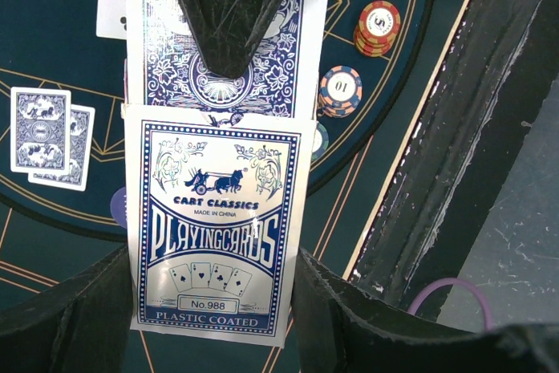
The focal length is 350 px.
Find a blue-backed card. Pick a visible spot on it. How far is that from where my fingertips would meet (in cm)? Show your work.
Where the fingertips would meet: at (212, 252), depth ≈ 14.8 cm
Blue-backed card: at (40, 106), depth ≈ 35.6 cm
Ahead = object depth - fingertip depth = 35.6 - 14.8 = 20.8 cm
Right of the fingertips ≈ -19.1 cm
Down from the fingertips ≈ -11.7 cm
Straight-line distance = √(ahead² + right² + down²) = √(20.8² + (-19.1)² + (-11.7)²) = 30.6 cm
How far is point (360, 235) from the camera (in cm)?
38.0
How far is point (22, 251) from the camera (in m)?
0.379
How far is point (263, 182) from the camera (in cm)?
12.2
